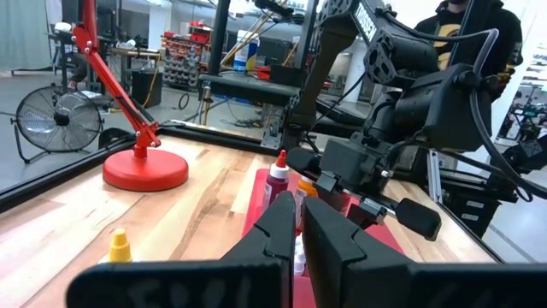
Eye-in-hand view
depth from camera for point (438, 124)
Answer in a sentence.
Answer:
Looking through the camera, point (438, 124) is about 23.6 cm away.
how about point (2, 149), is it farther than 390 cm from the camera
(yes/no)
Answer:
No
Looking at this photo, what's the depth of point (351, 179)? Answer in a sentence.
Answer:
The photo places point (351, 179) at a depth of 28.9 cm.
Compute the depth of point (242, 228) in camera coordinates. Answer in a sentence.
Answer:
Measured from the camera, point (242, 228) is 44.7 cm away.
Which one is more in the foreground, point (63, 111) or point (120, 217)? Answer in a sentence.
Answer:
Looking at point (63, 111) and point (120, 217), the camera sits closer to point (120, 217).
What distance is there between point (242, 228) and point (63, 111)? Answer in a sentence.
Answer:
Going straight from point (242, 228) to point (63, 111) covers 209.1 cm.
